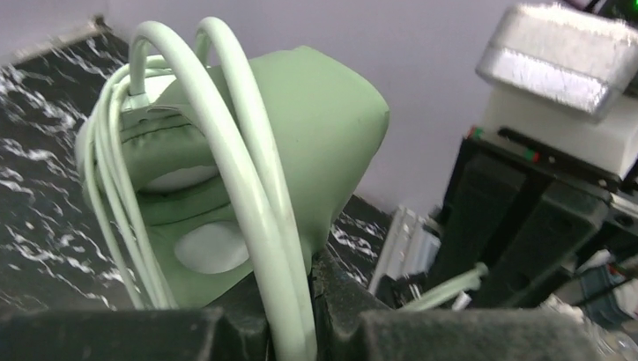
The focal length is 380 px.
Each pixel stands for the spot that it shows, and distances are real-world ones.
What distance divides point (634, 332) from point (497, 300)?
0.816 m

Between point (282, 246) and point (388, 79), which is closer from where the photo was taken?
point (282, 246)

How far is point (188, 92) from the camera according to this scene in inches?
3.12

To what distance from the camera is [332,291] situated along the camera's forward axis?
0.090 meters

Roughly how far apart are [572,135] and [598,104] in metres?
0.040

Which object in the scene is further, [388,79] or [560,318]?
[388,79]

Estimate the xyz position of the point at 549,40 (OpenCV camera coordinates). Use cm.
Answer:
(7.2, -4.3, 12.1)

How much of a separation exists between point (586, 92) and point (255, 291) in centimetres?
11.2

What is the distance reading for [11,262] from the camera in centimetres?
43.5

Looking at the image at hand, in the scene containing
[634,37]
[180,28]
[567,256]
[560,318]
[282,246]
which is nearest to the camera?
[560,318]

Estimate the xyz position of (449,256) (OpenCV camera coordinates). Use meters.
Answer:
(0.064, 0.038, 0.188)

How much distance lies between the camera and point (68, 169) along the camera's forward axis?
21.44 inches

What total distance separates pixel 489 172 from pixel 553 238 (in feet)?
0.118

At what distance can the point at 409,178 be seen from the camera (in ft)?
2.449

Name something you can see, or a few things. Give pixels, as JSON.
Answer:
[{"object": "green cup", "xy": [311, 130]}]

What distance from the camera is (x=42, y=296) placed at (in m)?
0.427

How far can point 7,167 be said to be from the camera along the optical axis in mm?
506

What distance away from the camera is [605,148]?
0.147 m
